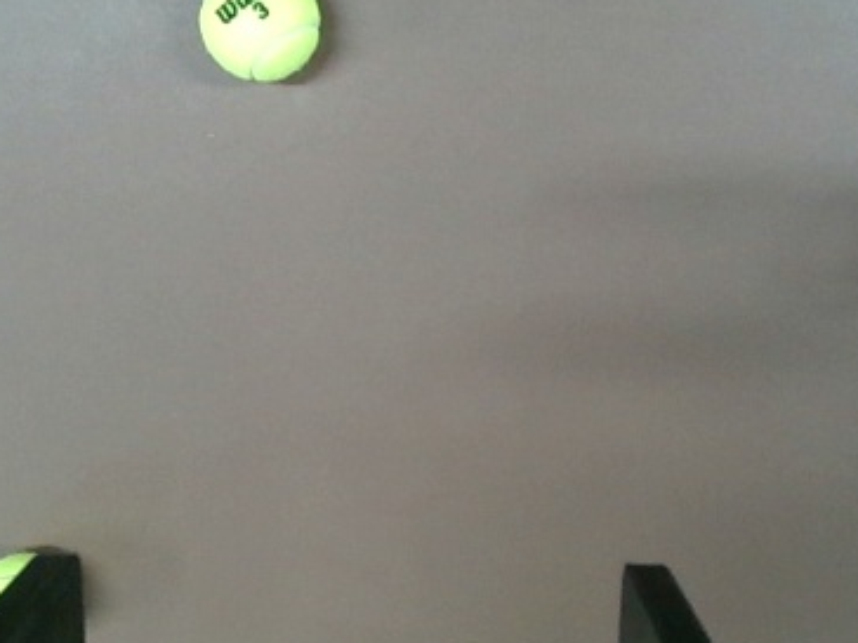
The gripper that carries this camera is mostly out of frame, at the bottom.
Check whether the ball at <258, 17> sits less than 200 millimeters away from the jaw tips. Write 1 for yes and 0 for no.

0

